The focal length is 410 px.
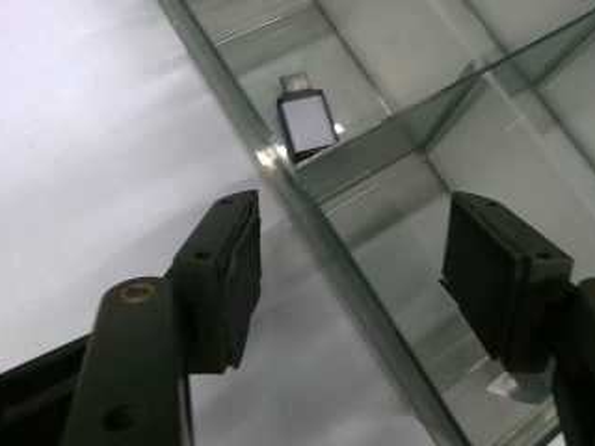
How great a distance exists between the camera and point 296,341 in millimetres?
108

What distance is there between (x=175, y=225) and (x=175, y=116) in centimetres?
3.4

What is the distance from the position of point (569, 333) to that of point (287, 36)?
11.7cm

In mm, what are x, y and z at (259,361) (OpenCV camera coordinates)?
(-10, 36, 107)

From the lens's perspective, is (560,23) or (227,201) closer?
(227,201)

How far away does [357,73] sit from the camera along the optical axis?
0.130 m

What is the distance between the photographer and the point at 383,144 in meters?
0.094

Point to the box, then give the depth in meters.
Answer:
(495, 140), 0.091 meters

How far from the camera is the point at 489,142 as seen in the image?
0.093 m

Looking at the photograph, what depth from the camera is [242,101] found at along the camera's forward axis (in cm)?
8.0

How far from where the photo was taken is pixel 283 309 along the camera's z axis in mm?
110

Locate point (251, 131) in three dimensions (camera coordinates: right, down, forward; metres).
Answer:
(-0.009, -0.019, 0.083)

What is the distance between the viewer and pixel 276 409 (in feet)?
0.340

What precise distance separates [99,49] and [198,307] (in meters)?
0.104

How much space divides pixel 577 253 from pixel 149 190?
11.0 centimetres

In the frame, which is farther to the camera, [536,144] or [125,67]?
[125,67]

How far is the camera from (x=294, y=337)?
0.356 feet

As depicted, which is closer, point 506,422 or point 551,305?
point 551,305

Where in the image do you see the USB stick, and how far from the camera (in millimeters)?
(307, 125), 115 millimeters
